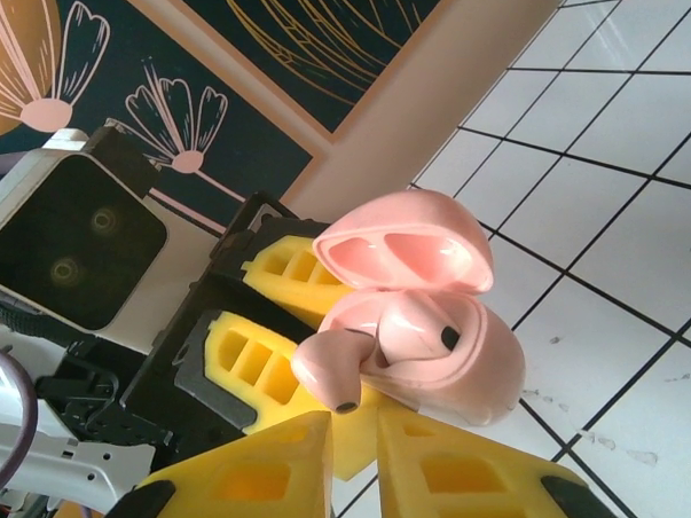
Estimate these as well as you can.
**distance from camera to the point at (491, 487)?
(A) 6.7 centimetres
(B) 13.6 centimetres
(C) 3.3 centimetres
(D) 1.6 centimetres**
(A) 6.7 centimetres

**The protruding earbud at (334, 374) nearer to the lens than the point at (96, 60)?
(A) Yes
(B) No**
(A) Yes

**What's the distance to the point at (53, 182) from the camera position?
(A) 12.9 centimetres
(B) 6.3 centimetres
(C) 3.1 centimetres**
(A) 12.9 centimetres

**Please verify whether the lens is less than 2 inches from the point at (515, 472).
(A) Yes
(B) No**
(B) No

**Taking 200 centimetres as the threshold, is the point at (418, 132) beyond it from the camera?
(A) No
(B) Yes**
(A) No

